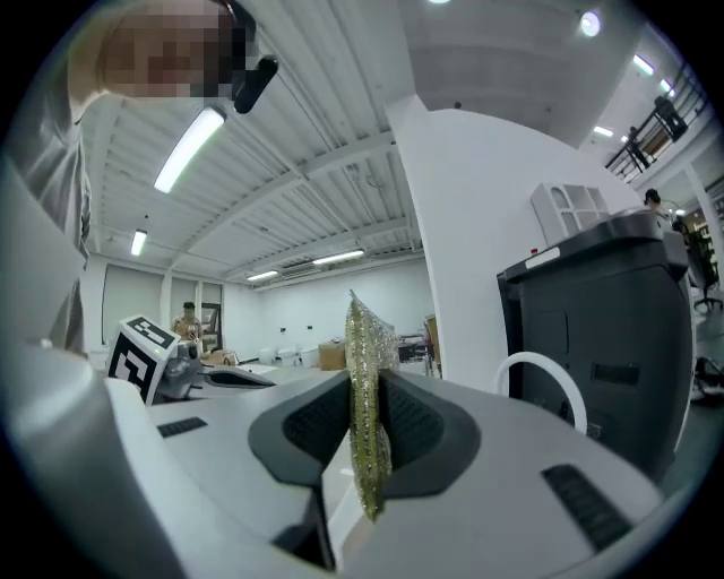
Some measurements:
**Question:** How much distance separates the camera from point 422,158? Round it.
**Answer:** About 70 cm

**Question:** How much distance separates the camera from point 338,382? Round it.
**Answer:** About 9 cm

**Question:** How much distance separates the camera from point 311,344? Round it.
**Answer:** About 453 cm

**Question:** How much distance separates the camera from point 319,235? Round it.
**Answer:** About 329 cm

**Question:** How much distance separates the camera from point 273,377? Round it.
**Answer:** About 227 cm

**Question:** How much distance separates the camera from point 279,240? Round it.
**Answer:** About 319 cm

